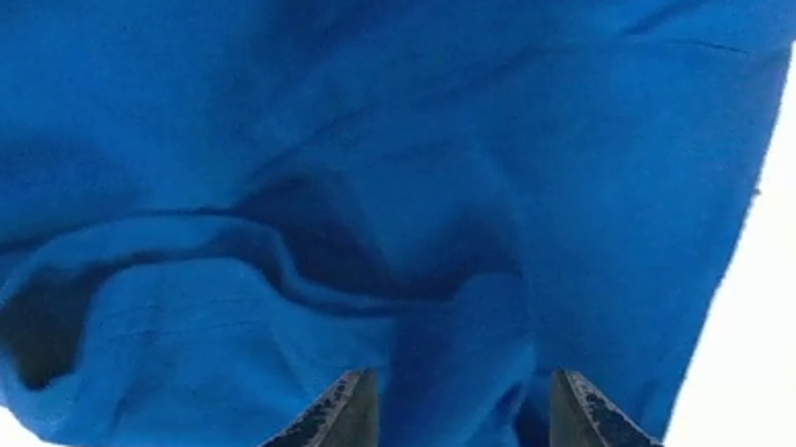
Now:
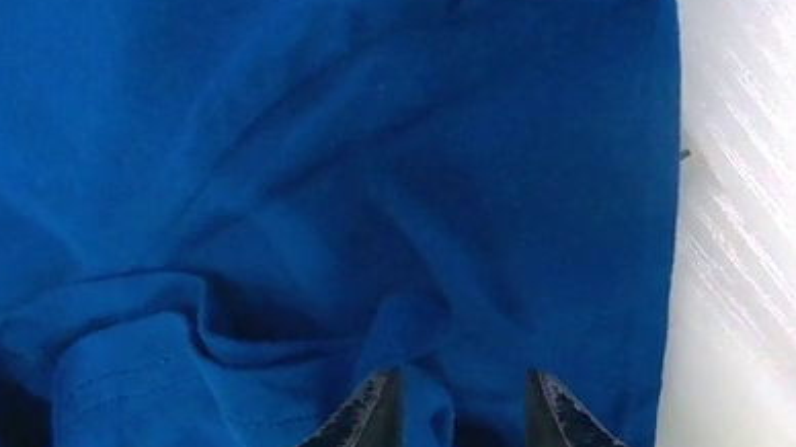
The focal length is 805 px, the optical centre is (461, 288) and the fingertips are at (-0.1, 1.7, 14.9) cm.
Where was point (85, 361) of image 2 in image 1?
[123, 292]
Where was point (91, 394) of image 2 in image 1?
[120, 324]
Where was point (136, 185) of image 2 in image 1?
[218, 138]
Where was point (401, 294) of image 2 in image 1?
[486, 273]
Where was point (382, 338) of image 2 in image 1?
[462, 309]
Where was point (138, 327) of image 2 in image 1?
[190, 266]
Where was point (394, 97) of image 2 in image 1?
[517, 105]
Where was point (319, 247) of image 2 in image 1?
[409, 216]
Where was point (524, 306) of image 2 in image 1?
[598, 295]
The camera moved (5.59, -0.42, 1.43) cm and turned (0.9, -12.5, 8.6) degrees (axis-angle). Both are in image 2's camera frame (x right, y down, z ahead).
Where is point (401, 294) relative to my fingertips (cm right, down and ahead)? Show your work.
In image 1: (486, 273)
Lens distortion: small
With the camera's turn undone = (486, 273) rotated by (-0.9, 12.5, -8.6) degrees = (663, 268)
Disparity in x = 663 - 401 = 262 px
Pixels from centre = 663 - 461 = 202 px
Depth = (focal length × move right - pixels from centre × move ahead) / disparity = (805 × 5.59 - 202 × 1.43) / 262 = (4499.95 - 288.86) / 262 = 4211.09 / 262 = 16.1 cm
Right of the camera = (x - centre x) × depth / focal length = (401 - 461) × 16.1 / 805 = -1.2 cm
Down from the camera = (y - centre y) × depth / focal length = (294 - 288) × 16.1 / 805 = 0.1 cm
From the fingertips = (right, down, depth) - fingertips = (-1.2, 0.1, 16.1) - (-0.1, 1.7, 14.9) = (-1.1, -1.6, 1.2) cm
Between the fingers? no
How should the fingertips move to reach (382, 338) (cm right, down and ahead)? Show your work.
In image 1: (462, 309)
Lens distortion: small
With the camera's turn undone = (462, 309) rotated by (-0.9, 12.5, -8.6) degrees = (644, 309)
Disparity in x = 644 - 382 = 262 px
Pixels from centre = 644 - 461 = 183 px
Depth = (focal length × move right - pixels from centre × move ahead) / disparity = (805 × 5.59 - 183 × 1.43) / 262 = (4499.95 - 261.69) / 262 = 4238.26 / 262 = 16.2 cm
Right of the camera = (x - centre x) × depth / focal length = (382 - 461) × 16.2 / 805 = -1.6 cm
Down from the camera = (y - centre y) × depth / focal length = (338 - 288) × 16.2 / 805 = 1.0 cm
From the fingertips = (right, down, depth) - fingertips = (-1.6, 1.0, 16.2) - (-0.1, 1.7, 14.9) = (-1.5, -0.7, 1.3) cm
Between the fingers? maybe
